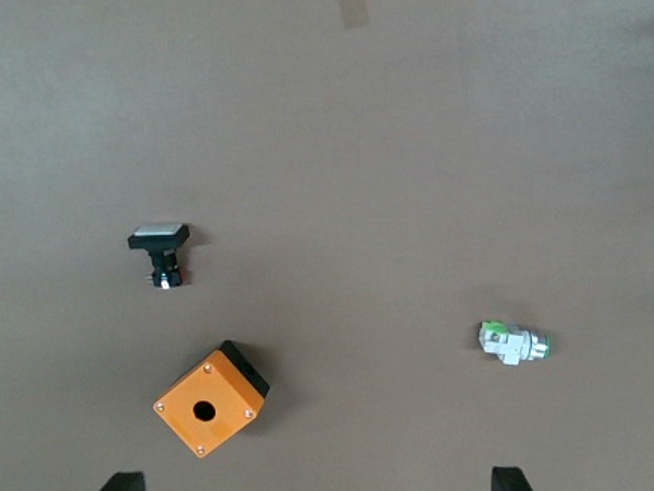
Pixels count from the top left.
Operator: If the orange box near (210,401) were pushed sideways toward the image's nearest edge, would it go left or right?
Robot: left
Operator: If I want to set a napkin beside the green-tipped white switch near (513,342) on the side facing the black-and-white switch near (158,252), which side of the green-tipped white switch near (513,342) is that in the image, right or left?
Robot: left
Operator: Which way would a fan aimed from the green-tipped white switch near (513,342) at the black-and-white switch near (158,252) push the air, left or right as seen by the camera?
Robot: left
